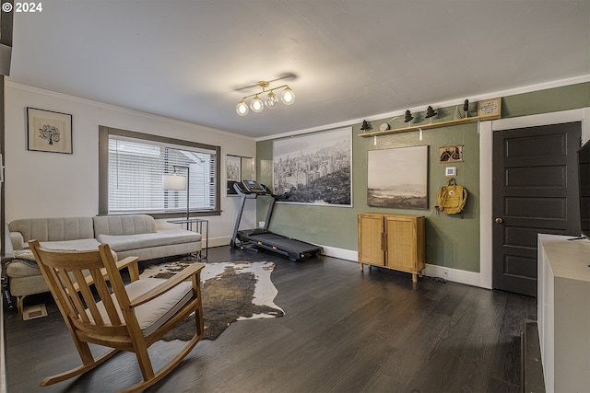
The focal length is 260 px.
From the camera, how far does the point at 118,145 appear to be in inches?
173

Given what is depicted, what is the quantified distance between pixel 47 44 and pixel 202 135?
3.06m

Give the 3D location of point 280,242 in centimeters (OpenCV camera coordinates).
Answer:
(-28, 89, 511)

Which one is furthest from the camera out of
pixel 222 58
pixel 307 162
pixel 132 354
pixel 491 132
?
pixel 307 162

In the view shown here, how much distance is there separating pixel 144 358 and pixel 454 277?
3.74 metres

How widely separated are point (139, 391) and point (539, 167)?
433 centimetres

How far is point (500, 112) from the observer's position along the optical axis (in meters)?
3.31

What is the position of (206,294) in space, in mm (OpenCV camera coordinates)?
(-1016, 1139, 3055)

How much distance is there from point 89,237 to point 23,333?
186 cm

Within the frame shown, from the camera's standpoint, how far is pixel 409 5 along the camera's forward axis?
6.12 ft

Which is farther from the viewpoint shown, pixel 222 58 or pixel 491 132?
pixel 491 132

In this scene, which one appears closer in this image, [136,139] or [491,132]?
[491,132]

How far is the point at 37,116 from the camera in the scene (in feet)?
11.7

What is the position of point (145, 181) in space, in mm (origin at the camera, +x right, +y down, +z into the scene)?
(-2674, -263, 4723)

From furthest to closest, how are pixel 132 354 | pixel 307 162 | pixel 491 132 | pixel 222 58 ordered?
pixel 307 162 > pixel 491 132 > pixel 222 58 > pixel 132 354

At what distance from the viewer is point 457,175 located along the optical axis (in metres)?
3.67

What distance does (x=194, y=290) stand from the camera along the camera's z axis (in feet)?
6.82

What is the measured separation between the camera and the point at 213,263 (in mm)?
4383

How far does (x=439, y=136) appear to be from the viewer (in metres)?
3.83

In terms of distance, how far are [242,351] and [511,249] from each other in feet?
10.9

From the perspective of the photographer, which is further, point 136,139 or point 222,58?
point 136,139

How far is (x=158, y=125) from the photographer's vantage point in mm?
4793

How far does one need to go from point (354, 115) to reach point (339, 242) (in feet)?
7.55
